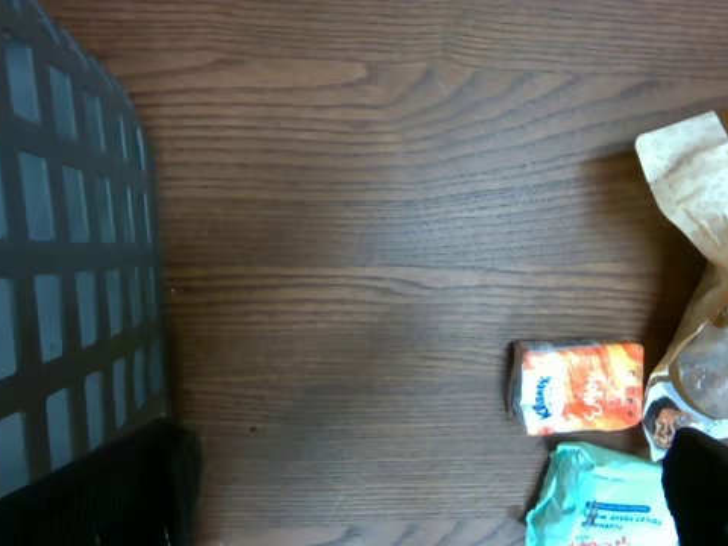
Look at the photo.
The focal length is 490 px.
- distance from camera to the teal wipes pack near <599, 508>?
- 29.4 centimetres.
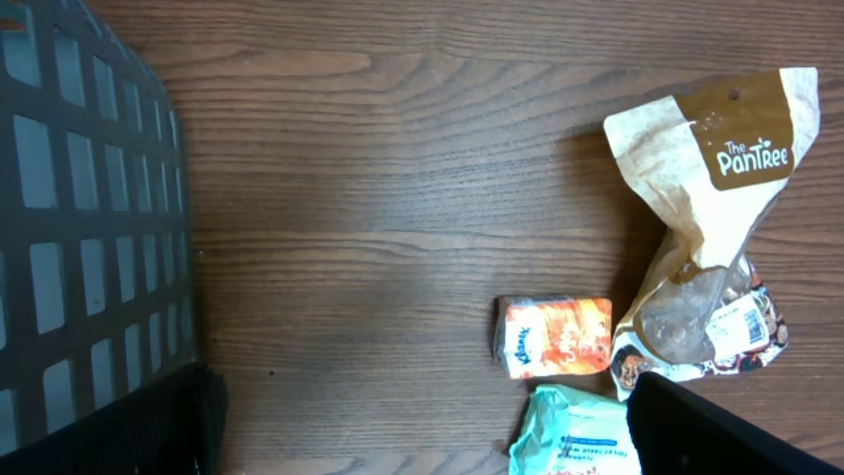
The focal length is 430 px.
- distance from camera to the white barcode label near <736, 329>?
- 30.3 centimetres.
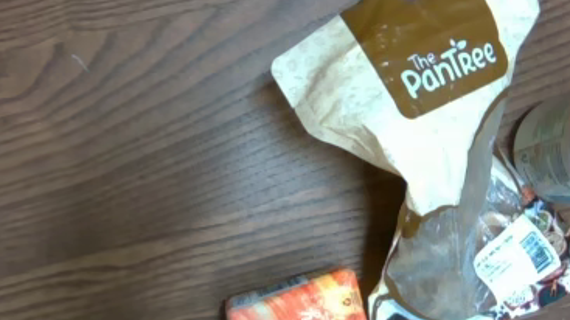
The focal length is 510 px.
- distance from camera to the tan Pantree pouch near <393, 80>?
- 23.5 centimetres.
